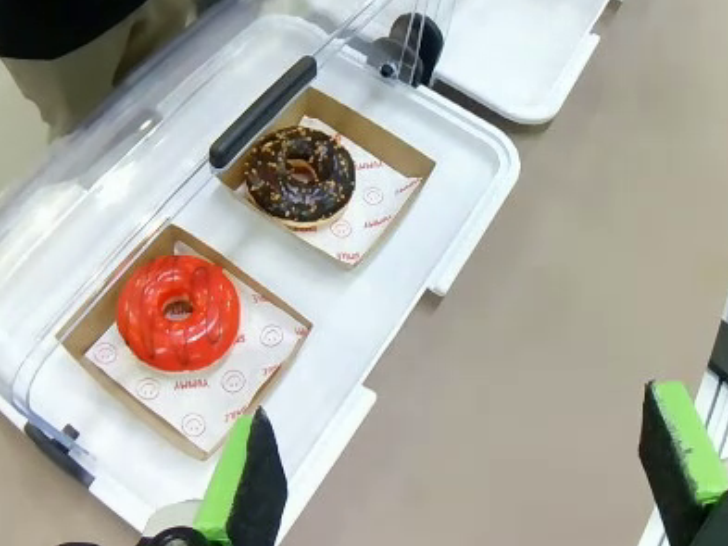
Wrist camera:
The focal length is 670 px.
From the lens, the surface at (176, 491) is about 45cm away.
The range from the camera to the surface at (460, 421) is 51cm.
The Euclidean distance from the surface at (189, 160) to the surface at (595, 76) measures 52cm.
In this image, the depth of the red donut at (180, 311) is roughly 49cm.
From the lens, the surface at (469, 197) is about 59cm away.
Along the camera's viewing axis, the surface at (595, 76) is 70cm out.
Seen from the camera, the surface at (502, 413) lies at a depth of 52cm.
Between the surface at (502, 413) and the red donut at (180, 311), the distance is 26cm.
